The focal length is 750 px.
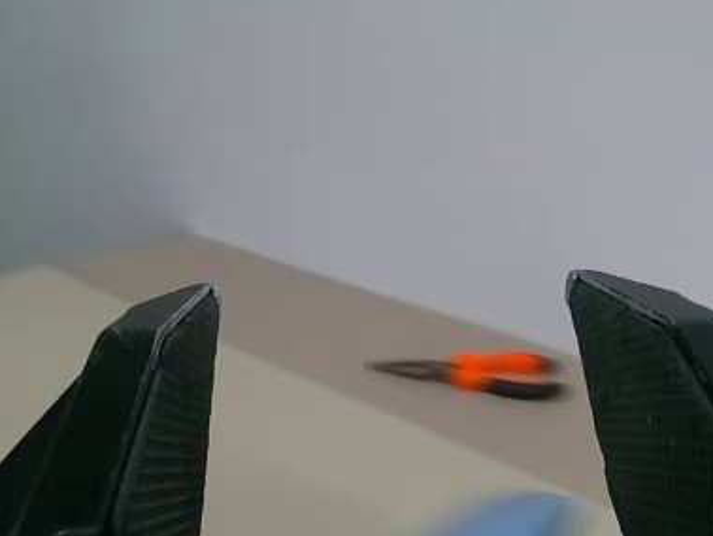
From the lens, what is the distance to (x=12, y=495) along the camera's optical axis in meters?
0.06

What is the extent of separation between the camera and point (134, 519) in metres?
0.06

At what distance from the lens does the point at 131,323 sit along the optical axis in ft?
0.25

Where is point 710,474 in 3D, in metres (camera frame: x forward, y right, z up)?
(0.067, 0.031, -0.018)

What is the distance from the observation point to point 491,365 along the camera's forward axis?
0.61 metres

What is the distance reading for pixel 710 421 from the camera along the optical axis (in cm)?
6.6

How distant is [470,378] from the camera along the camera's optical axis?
0.60m

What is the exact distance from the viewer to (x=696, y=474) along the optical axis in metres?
0.07

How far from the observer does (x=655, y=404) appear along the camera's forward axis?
7.6 centimetres

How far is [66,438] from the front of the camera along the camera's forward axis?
0.06m

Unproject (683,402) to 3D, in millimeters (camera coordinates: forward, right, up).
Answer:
(70, 30, -13)

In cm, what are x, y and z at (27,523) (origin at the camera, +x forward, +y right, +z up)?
(5.7, -2.6, -2.0)
